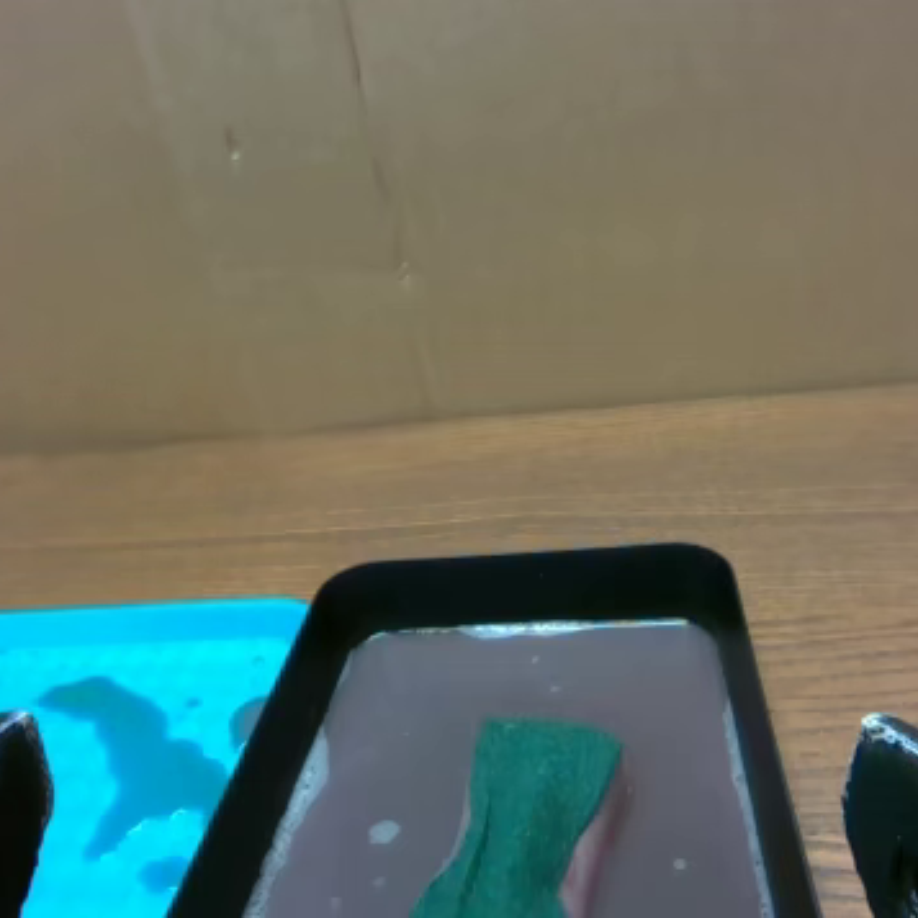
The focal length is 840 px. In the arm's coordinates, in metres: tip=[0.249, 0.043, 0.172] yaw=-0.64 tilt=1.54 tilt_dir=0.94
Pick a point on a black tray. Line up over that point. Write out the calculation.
Black tray: at (651, 582)
Going straight down, the gripper lands: below the picture
Error right in the picture ≈ 0.067 m
Error up in the picture ≈ 0.246 m
Picture right, in the arm's axes = (cos(yaw), sin(yaw)) = (cos(-0.64), sin(-0.64)) = (0.802, -0.597)
Picture up, in the arm's axes = (-sin(yaw), cos(yaw)) = (0.597, 0.802)
Move = error right * picture right + error up * picture up = 0.067 * (0.802, -0.597) + 0.246 * (0.597, 0.802) = (0.201, 0.157) m
Goal = tip + move = (0.249, 0.043) + (0.201, 0.157) = (0.450, 0.200) m
Length of the move = sqrt(0.201^2 + 0.157^2) = 0.255 m
Lined up before the move (within 0.02 m)? 0.255 >= 0.02, so no
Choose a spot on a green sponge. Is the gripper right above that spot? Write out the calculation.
Green sponge: at (543, 762)
Going straight down, the gripper lands: below the picture
Error right in the picture ≈ 0.008 m
Error up in the picture ≈ 0.144 m
Picture right, in the arm's axes = (cos(yaw), sin(yaw)) = (cos(-0.64), sin(-0.64)) = (0.802, -0.597)
Picture up, in the arm's axes = (-sin(yaw), cos(yaw)) = (0.597, 0.802)
Move = error right * picture right + error up * picture up = 0.008 * (0.802, -0.597) + 0.144 * (0.597, 0.802) = (0.092, 0.111) m
Goal = tip + move = (0.249, 0.043) + (0.092, 0.111) = (0.341, 0.154) m
Length of the move = sqrt(0.092^2 + 0.111^2) = 0.144 m
Lined up (within 0.02 m)? 0.144 >= 0.02, so no
